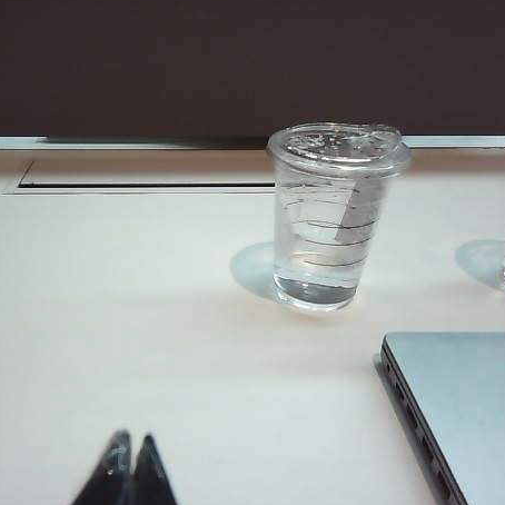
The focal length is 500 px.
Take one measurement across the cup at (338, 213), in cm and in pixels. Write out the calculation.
True size ≈ 14.0 cm
Edges: (338, 124), (338, 307)
Apparent size = 307 - 124 = 183 px
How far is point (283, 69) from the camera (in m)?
0.657
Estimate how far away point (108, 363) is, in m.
0.342
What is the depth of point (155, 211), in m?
0.549
